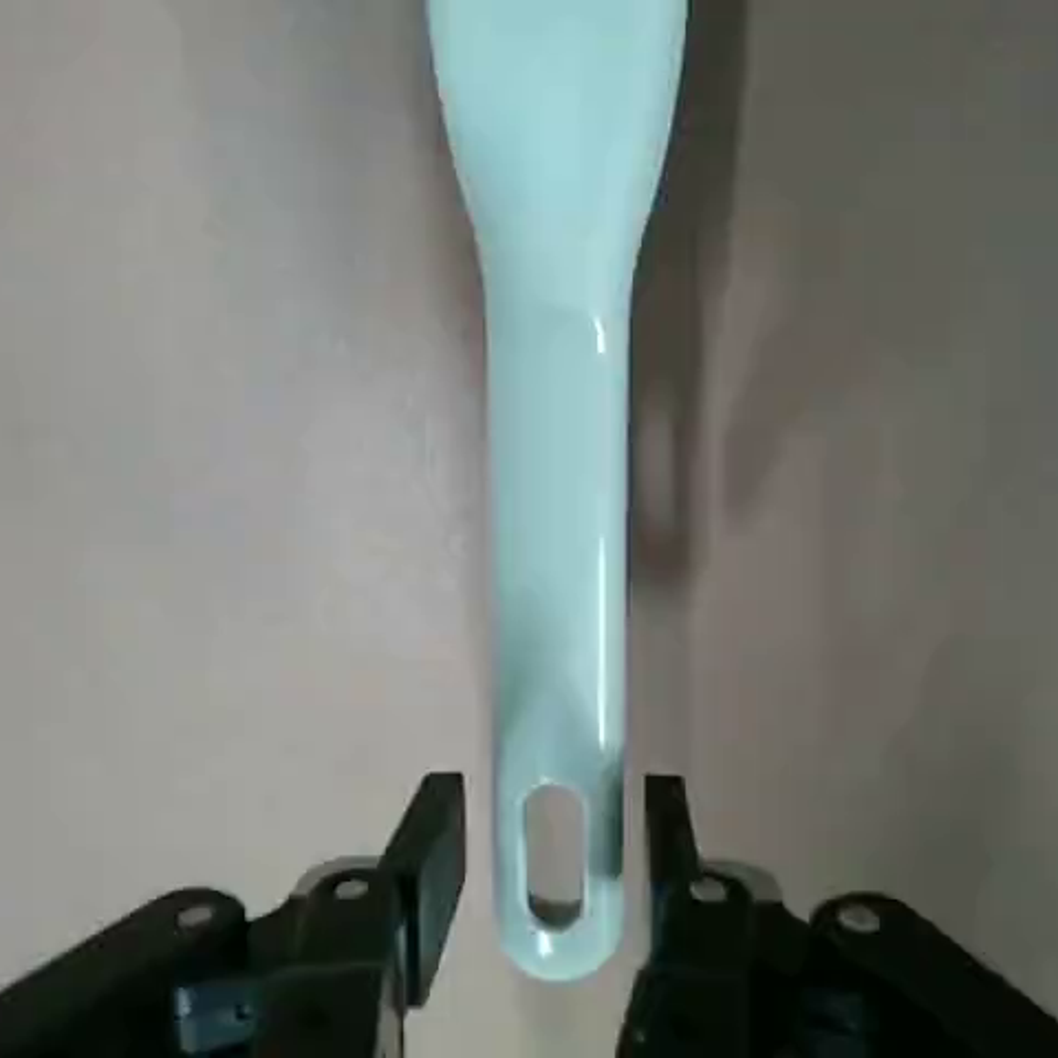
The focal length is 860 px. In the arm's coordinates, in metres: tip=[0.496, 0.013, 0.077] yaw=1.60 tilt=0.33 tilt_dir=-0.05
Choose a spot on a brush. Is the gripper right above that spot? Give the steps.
Brush: pixel (554, 441)
Spot straight below the gripper: (555, 818)
Gap right in the image ≈ 0.001 m
Gap up in the image ≈ 0.069 m
Image right, in the arm's axes = (cos(yaw), sin(yaw)) = (cos(1.60), sin(1.60)) = (-0.029, 1.000)
Image up, in the arm's axes = (-sin(yaw), cos(yaw)) = (-1.000, -0.029)
Move = gap right × image right + gap up × image up = 0.001 × (-0.029, 1.000) + 0.069 × (-1.000, -0.029) = (-0.069, -0.001) m
Goal = tip + move = (0.496, 0.013) + (-0.069, -0.001) = (0.427, 0.012) m
Length of the move = √((-0.069)² + (-0.001)²) = 0.069 m
Lined up (within 0.02 m)? 0.069 ≥ 0.02, so no
